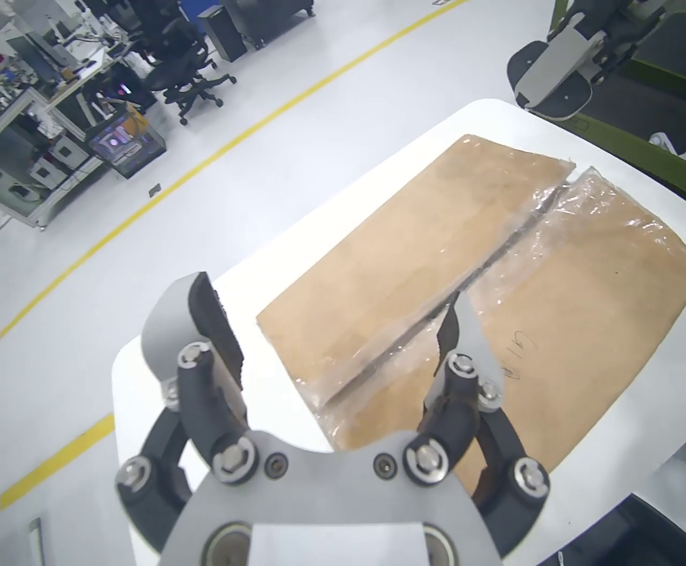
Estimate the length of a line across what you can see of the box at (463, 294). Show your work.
True span ≈ 24.1 cm
Edges: (382, 204), (587, 432)
Span in the image = √((587 - 382)² + (432 - 204)²) = 307 px
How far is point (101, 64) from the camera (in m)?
1.843
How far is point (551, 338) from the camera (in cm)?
17.4
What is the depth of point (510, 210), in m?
0.219
